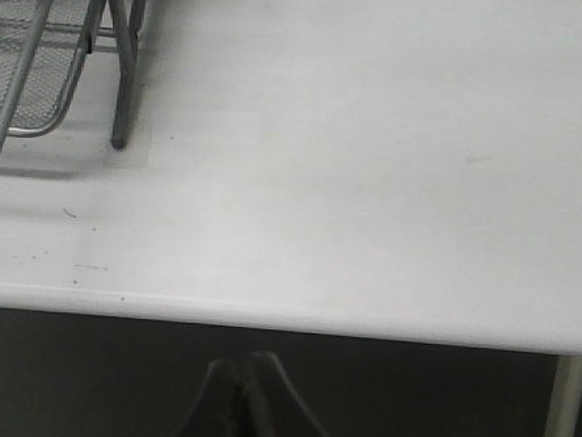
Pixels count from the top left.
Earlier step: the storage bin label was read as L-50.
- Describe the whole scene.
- A white table with a few small dark marks fills most of the view, and part of a grey metal mesh rack stands on it at the upper left. Below the table's front edge it is dark, with a pale table leg at the lower right. A dark, blurry, tapered shape is at the bottom of the picture.
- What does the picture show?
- It shows a mostly bare white tabletop with part of a grey metal mesh rack at the upper left.
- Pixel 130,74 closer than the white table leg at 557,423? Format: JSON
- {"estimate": true}
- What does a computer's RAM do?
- RAM temporarily holds the data and programs that the computer is currently using.
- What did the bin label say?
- The storage bin label was read as L-50.
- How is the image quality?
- The image is somewhat soft and grainy, with a bright tabletop and a very dark area below it.
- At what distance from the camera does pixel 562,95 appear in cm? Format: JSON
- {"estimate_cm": 48.5}
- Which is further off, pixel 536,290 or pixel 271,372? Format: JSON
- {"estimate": "pixel 536,290"}
